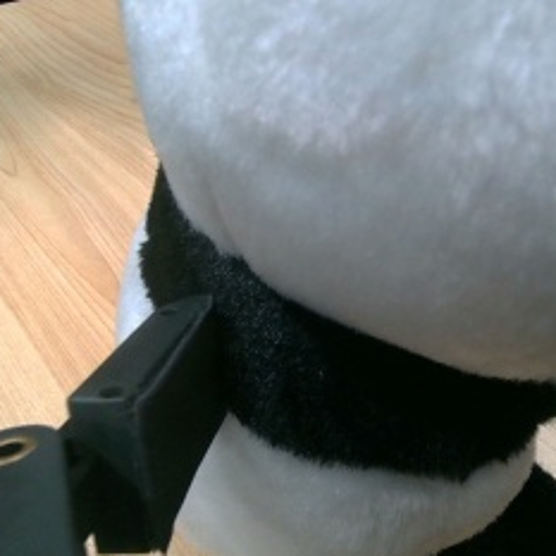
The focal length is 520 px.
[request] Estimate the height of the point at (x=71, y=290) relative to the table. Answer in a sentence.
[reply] Its height is 0.0 centimeters.
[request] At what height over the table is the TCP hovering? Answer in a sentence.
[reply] The drop is 9.2 centimeters.
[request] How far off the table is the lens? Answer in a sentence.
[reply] It's 17.7 centimeters up.
